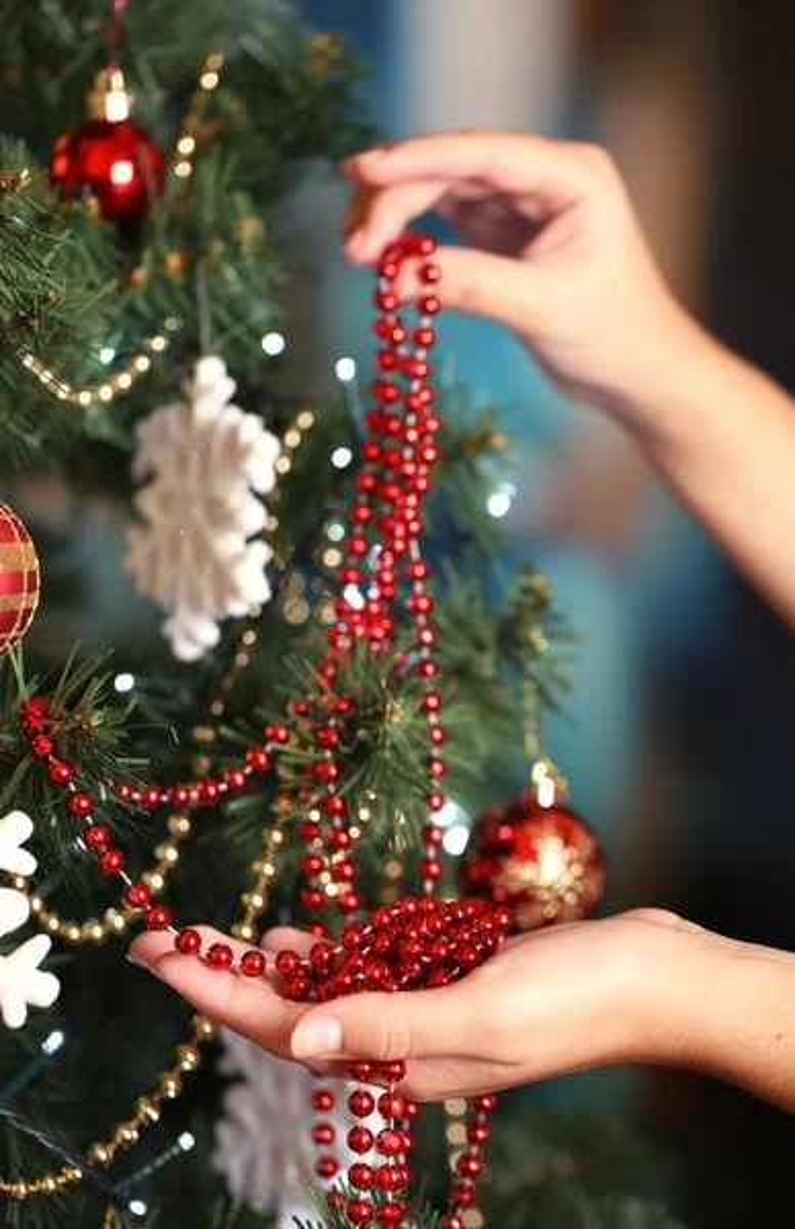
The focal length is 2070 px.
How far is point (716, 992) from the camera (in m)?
0.61
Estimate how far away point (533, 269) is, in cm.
75.4
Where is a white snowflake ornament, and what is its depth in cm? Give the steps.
Location: (201, 511)
Endpoints: (193, 660), (210, 357)
Size in the image = √((210 - 193)² + (660 - 357)²) = 303 px
True size ≈ 10.3 cm
Distance from the camera = focal length · true size / size in the image = 2070 · 10.3 / 303 = 70.4 cm
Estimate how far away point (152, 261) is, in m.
0.73
